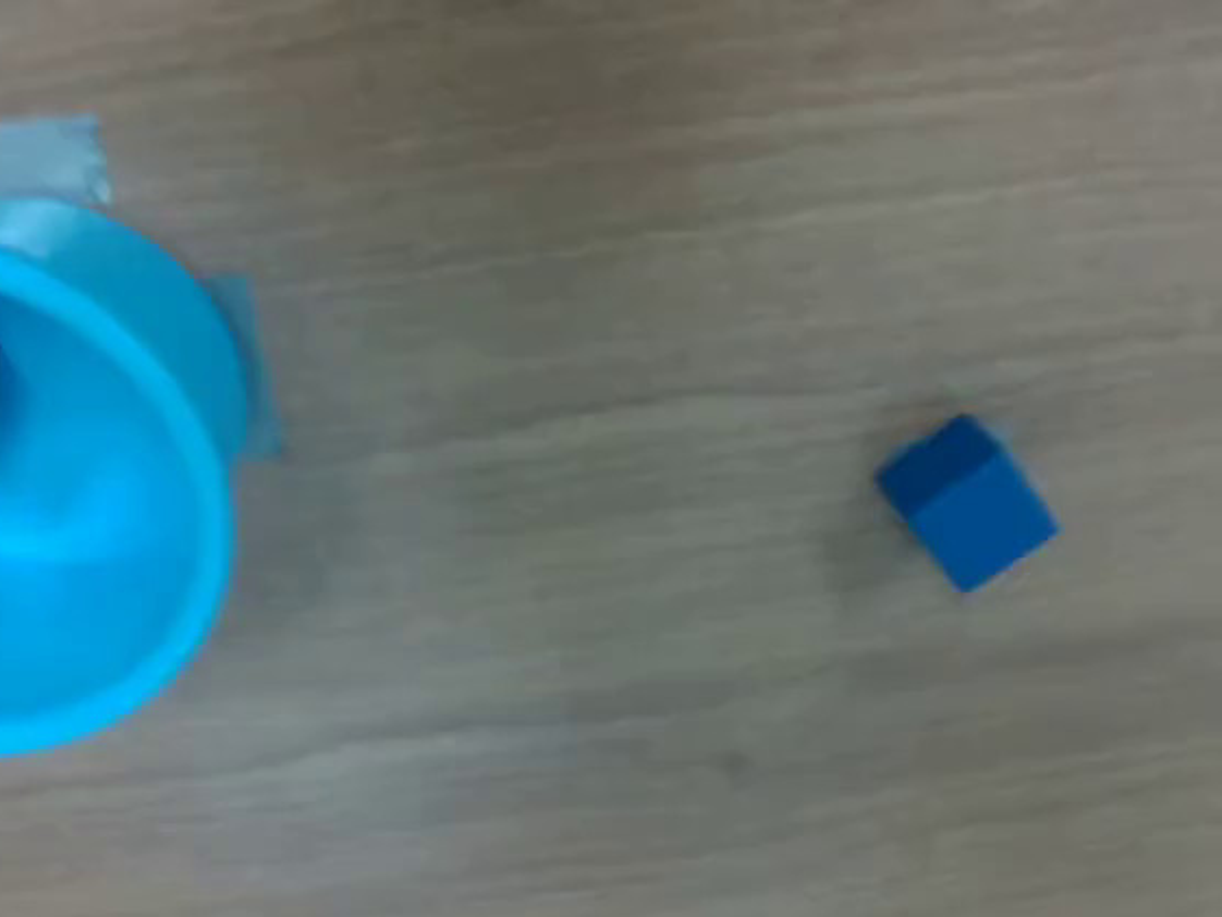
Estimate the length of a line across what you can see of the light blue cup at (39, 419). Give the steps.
Actual size ≈ 10.8 cm
Opposite edges: (39, 199), (39, 748)
Size in pixels = 748 − 199 = 549 px
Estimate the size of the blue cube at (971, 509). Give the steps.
Actual size ≈ 3.4 cm
Opposite edges: (923, 441), (1010, 564)
Size in pixels = √((1010 − 923)² + (564 − 441)²) = 151 px
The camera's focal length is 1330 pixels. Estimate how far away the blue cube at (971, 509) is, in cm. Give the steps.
Depth = focal length × actual size ÷ size in pixels = 1330 × 3.4 ÷ 151 = 29.9 cm
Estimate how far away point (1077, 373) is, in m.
0.307
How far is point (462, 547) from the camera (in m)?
0.320
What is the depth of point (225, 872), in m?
0.357
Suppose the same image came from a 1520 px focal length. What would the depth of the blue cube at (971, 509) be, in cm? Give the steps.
Depth = focal length × actual size ÷ size in pixels = 1520 × 3.4 ÷ 151 = 34.2 cm
